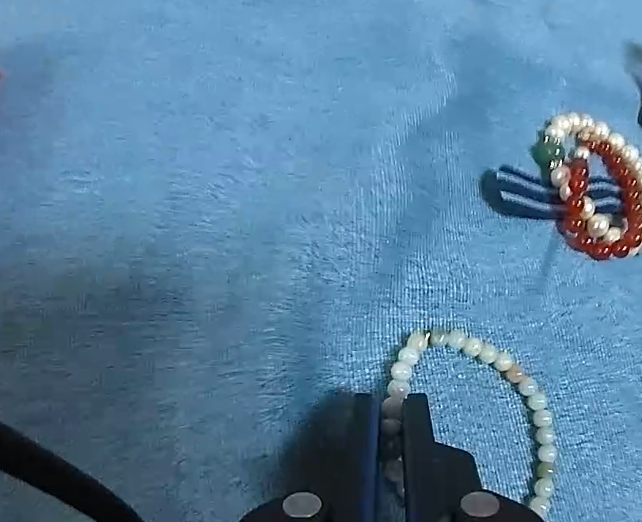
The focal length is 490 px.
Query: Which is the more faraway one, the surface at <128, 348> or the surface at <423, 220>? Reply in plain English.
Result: The surface at <423, 220> sits farther back.
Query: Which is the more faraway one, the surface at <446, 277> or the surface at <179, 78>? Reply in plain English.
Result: The surface at <179, 78> sits farther back.
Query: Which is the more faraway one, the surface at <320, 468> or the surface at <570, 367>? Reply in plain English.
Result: The surface at <570, 367> sits farther back.
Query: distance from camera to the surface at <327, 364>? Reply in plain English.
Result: About 13.3 cm.
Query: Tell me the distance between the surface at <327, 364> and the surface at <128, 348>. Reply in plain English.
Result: Around 5.6 cm, point to point.
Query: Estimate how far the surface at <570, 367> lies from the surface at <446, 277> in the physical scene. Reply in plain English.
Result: It's about 5.2 cm.
